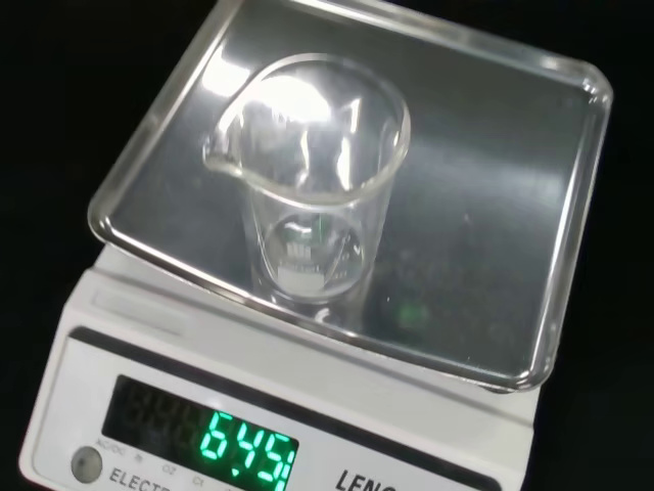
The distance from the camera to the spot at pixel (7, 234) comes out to 0.319 m.
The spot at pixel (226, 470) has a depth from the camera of 0.247 m.
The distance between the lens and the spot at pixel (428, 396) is 0.247 m.
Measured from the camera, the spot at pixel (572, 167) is 0.272 m away.
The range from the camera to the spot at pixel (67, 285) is 0.309 m.
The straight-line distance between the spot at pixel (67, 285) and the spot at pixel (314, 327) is 0.142 m.
